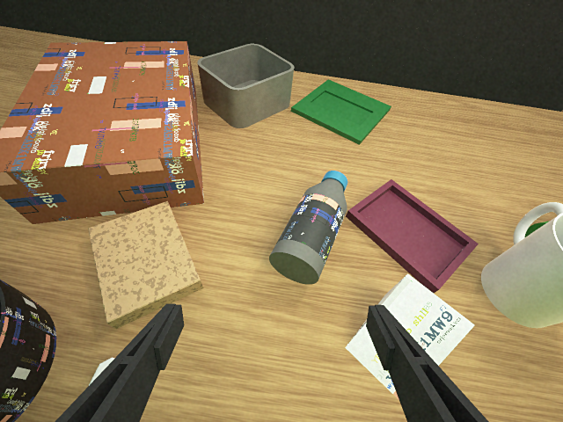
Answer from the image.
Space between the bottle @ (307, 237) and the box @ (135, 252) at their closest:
6.7 centimeters
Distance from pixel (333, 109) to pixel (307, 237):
29.5 centimeters
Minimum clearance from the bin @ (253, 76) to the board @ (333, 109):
0.9 centimeters
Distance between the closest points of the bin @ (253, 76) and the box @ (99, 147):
1.1 centimeters
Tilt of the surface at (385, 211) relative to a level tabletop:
0 degrees
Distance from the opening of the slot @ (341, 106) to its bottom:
0.3 centimeters
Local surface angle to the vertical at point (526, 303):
1 degree
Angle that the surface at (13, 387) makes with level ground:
87 degrees
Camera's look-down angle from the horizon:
53 degrees
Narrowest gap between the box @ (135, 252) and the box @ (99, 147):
0.6 centimeters
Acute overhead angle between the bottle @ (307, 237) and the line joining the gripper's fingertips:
65 degrees
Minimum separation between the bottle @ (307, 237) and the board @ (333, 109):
11.5 centimeters
